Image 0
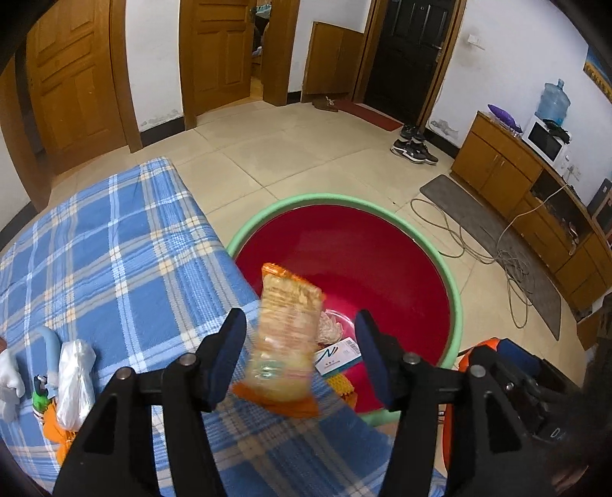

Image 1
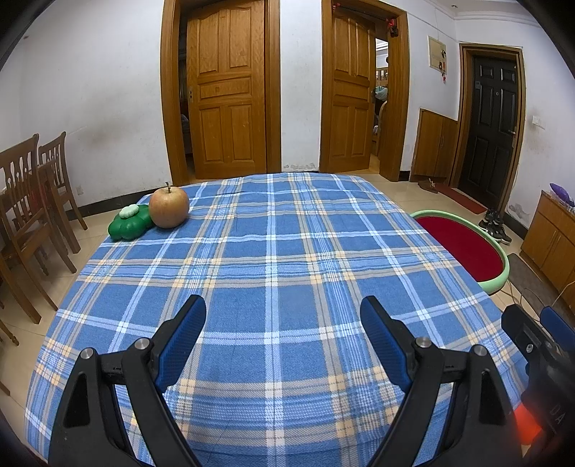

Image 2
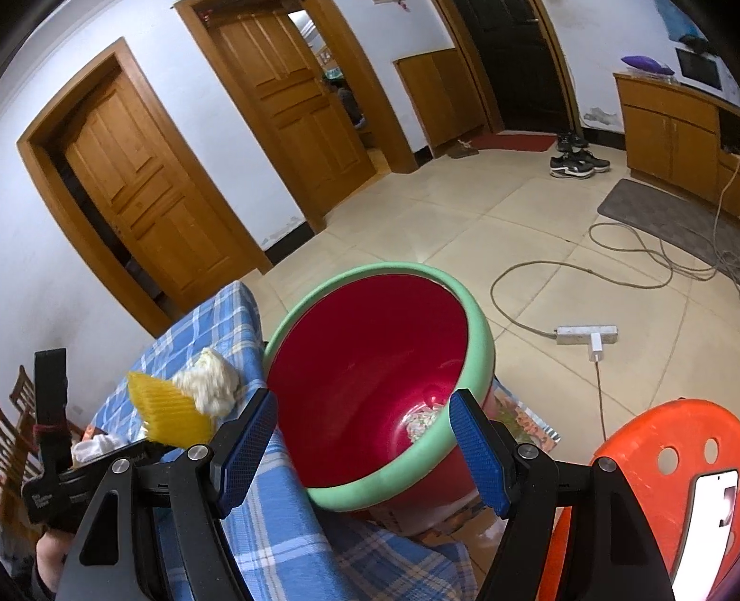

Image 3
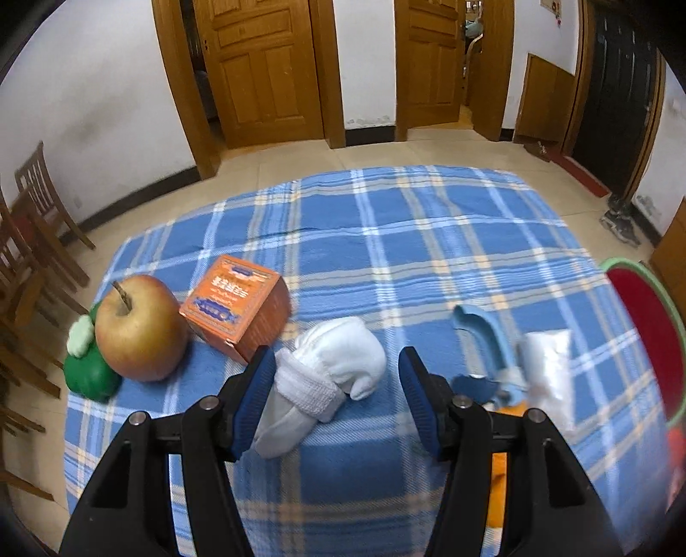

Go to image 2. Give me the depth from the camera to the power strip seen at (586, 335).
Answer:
about 0.62 m
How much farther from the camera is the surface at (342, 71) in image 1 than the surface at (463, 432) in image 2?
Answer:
1.62 m
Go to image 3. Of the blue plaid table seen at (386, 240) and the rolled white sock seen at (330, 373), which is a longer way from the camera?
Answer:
the blue plaid table
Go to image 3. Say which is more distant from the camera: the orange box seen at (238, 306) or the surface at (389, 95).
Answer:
the surface at (389, 95)
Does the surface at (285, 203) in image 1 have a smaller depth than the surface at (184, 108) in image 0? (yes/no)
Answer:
yes
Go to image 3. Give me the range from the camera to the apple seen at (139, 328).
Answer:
about 0.12 m
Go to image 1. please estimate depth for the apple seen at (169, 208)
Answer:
about 0.29 m
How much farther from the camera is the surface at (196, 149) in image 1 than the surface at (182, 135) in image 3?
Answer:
0.80 m
